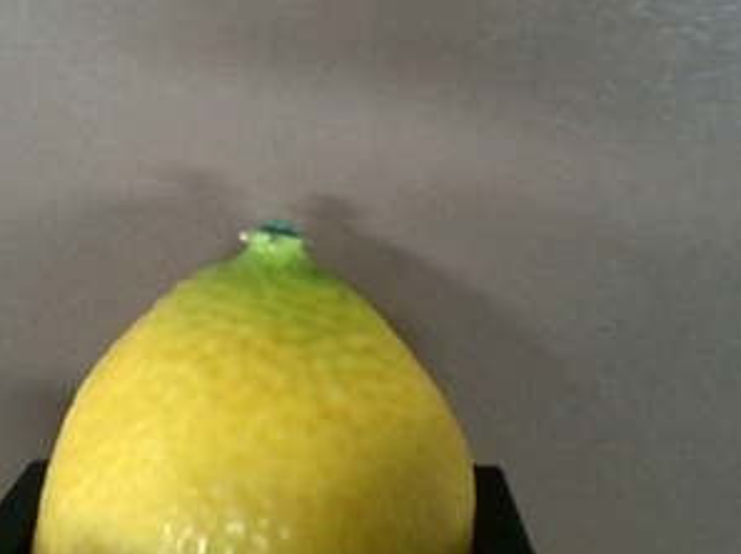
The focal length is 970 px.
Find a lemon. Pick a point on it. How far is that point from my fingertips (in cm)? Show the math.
Where the fingertips would meet: at (264, 536), depth ≈ 16.4 cm
Lemon: at (253, 532), depth ≈ 11.2 cm
Forward = object depth - fingertip depth = 11.2 - 16.4 = -5.2 cm
Right of the fingertips ≈ 0.2 cm
Down from the fingertips ≈ -2.0 cm
Total distance = sqrt(forward^2 + right^2 + down^2) = sqrt((-5.2)^2 + 0.2^2 + (-2.0)^2) = 5.6 cm
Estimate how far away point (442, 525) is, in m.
0.122
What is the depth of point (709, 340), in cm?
17.0
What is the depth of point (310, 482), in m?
0.115
